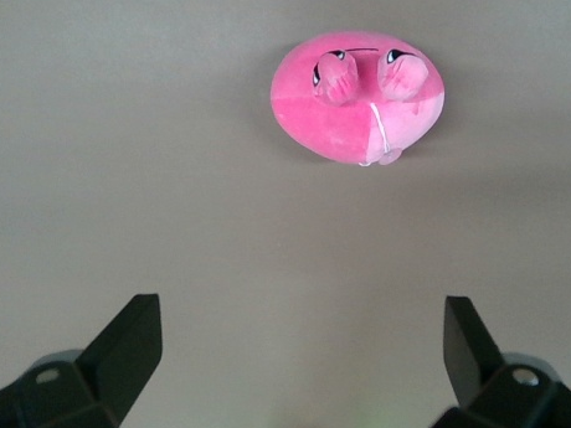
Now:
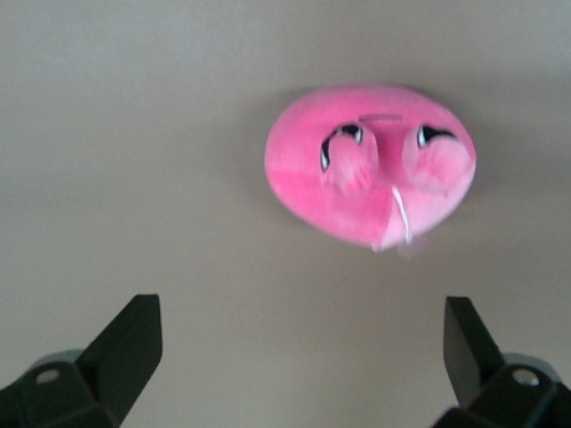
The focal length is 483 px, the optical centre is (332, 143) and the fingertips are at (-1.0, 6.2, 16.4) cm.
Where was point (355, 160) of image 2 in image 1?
[338, 70]
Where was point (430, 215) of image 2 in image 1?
[404, 130]
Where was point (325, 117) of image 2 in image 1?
[318, 51]
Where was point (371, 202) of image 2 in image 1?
[355, 117]
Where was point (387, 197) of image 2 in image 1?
[367, 112]
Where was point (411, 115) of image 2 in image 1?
[385, 47]
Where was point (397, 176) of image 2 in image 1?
[374, 94]
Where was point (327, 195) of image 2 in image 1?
[320, 114]
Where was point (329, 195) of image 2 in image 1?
[321, 114]
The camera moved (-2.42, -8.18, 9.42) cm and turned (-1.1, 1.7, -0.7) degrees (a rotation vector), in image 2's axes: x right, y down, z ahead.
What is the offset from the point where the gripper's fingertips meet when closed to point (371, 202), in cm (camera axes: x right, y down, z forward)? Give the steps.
Same point in image 1: (355, 117)
Lens distortion: small
With the camera's turn undone = (355, 117) rotated by (1.1, -1.7, 0.7) degrees = (341, 108)
Disparity in y = 108 − 202 = -94 px
Pixels from centre = 108 − 143 = -35 px
Depth = (focal length × move down − pixels from centre × move ahead) / disparity = (483 × (-8.18) − (-35) × 9.42) / (-94) = (-3950.94 − (-329.7)) / (-94) = -3621.24 / (-94) = 38.5 cm
Right of the camera = (x − centre x) × depth / focal length = (371 − 332) × 38.5 / 483 = 3.1 cm
Down from the camera = (y − centre y) × depth / focal length = (202 − 143) × 38.5 / 483 = 4.7 cm
Offset = (right, down, depth) − fingertips = (3.1, 4.7, 38.5) − (-1.0, 6.2, 16.4) = (4.1, -1.5, 22.1) cm
If I closed now, would that point be between the fingertips? no
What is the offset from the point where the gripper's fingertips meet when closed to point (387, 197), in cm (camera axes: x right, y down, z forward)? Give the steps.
Same point in image 1: (367, 112)
Lens distortion: small
With the camera's turn undone = (367, 112) rotated by (1.1, -1.7, 0.7) degrees = (353, 103)
Disparity in y = 103 − 197 = -94 px
Pixels from centre = 103 − 143 = -40 px
Depth = (focal length × move down − pixels from centre × move ahead) / disparity = (483 × (-8.18) − (-40) × 9.42) / (-94) = (-3950.94 − (-376.8)) / (-94) = -3574.14 / (-94) = 38.0 cm
Right of the camera = (x − centre x) × depth / focal length = (387 − 332) × 38.0 / 483 = 4.3 cm
Down from the camera = (y − centre y) × depth / focal length = (197 − 143) × 38.0 / 483 = 4.2 cm
Offset = (right, down, depth) − fingertips = (4.3, 4.2, 38.0) − (-1.0, 6.2, 16.4) = (5.3, -2.0, 21.6) cm
If I closed now, would that point be between the fingertips? no
